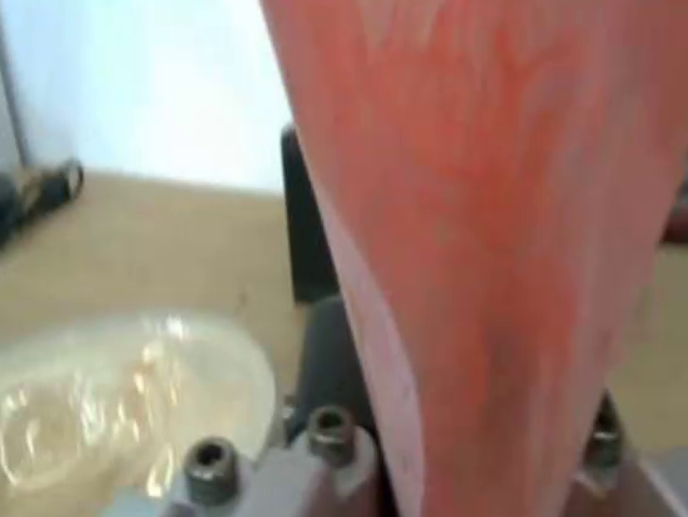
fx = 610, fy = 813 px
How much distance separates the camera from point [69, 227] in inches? About 23.1 inches
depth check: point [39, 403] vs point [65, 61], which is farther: Point [65, 61]
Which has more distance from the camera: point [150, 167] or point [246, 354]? Point [150, 167]
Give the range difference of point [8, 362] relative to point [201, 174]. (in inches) About -16.0 inches
